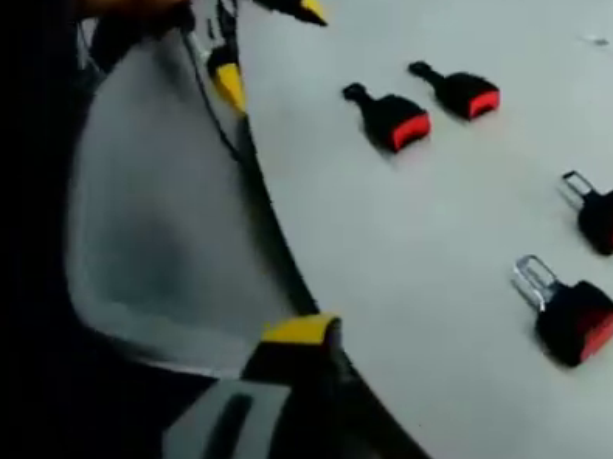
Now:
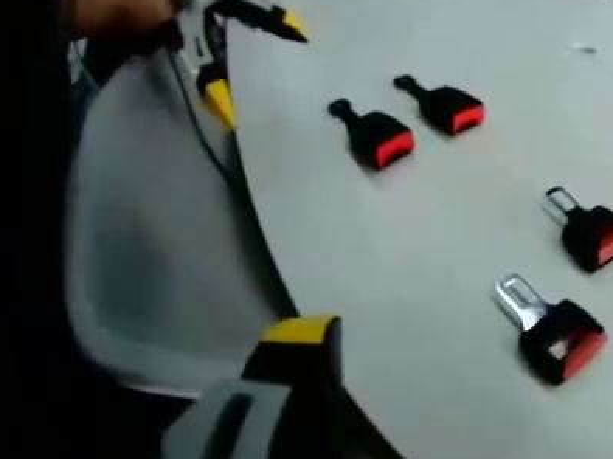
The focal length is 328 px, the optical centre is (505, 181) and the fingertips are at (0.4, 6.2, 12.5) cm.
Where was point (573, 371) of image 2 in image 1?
[590, 352]
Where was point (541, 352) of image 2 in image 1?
[558, 334]
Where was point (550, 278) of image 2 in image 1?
[566, 259]
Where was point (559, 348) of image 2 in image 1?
[576, 329]
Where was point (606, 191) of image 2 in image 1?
out of view
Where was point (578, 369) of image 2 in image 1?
[595, 351]
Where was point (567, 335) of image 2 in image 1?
[584, 316]
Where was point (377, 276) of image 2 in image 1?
[393, 258]
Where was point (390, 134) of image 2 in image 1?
[406, 116]
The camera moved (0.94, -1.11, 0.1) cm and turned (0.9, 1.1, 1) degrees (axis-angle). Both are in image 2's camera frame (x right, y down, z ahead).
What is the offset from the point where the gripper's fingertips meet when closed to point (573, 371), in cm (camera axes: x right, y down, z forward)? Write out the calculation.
In image 1: (590, 352)
Lens distortion: too large to triangulate
Estimated depth ≈ 19.3 cm
Right of the camera ≈ 4.6 cm
Down from the camera ≈ 12.9 cm
Offset = (right, down, depth) - fingertips = (4.6, 12.9, 19.3) - (0.4, 6.2, 12.5) = (4.2, 6.7, 6.8) cm
Is that point where the fingertips would close? no
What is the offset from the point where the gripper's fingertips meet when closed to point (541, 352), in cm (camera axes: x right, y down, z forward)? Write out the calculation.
In image 1: (558, 334)
Lens distortion: too large to triangulate
Estimated depth ≈ 19.4 cm
Right of the camera ≈ 2.3 cm
Down from the camera ≈ 11.3 cm
Offset = (right, down, depth) - fingertips = (2.3, 11.3, 19.4) - (0.4, 6.2, 12.5) = (1.9, 5.1, 6.9) cm
Is that point where the fingertips would close? no
